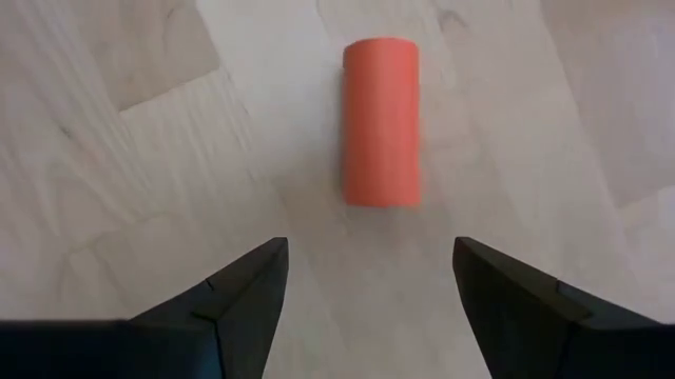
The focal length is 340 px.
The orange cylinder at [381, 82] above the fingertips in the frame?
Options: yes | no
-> yes
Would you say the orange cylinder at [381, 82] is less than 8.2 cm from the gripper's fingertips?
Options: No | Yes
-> Yes
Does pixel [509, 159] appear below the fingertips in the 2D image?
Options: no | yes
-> no
